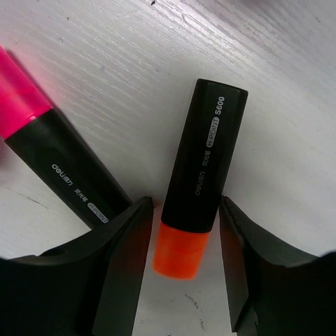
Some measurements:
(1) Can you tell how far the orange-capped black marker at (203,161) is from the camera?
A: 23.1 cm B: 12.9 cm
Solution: B
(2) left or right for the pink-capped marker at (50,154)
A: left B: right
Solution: A
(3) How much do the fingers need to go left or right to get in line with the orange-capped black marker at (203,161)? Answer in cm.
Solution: Right: 0.9 cm.
